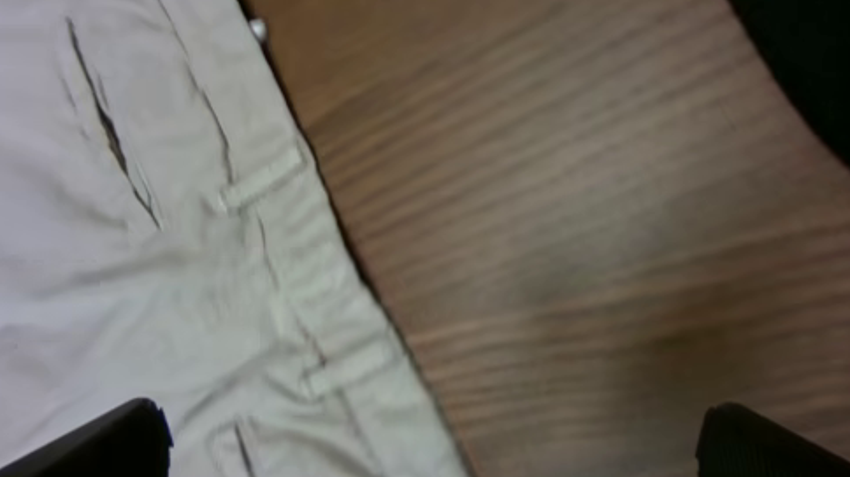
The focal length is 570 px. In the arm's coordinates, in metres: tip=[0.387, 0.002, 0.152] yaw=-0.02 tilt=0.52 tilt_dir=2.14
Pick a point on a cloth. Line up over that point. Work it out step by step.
Cloth: pixel (115, 267)
Where the gripper would land: (547, 304)
Error right in the picture ~ -0.246 m
Error up in the picture ~ 0.009 m
Picture right, in the arm's axes = (cos(yaw), sin(yaw)) = (cos(-0.02), sin(-0.02)) = (1.000, -0.020)
Picture up, in the arm's axes = (-sin(yaw), cos(yaw)) = (0.020, 1.000)
Move = error right * picture right + error up * picture up = -0.246 * (1.000, -0.020) + 0.009 * (0.020, 1.000) = (-0.246, 0.014) m
Target = tip + move = (0.387, 0.002) + (-0.246, 0.014) = (0.141, 0.016) m
Length of the move = sqrt((-0.246)**2 + 0.014**2) = 0.246 m
Lined up already (within 0.02 m)? 0.246 >= 0.02, so no
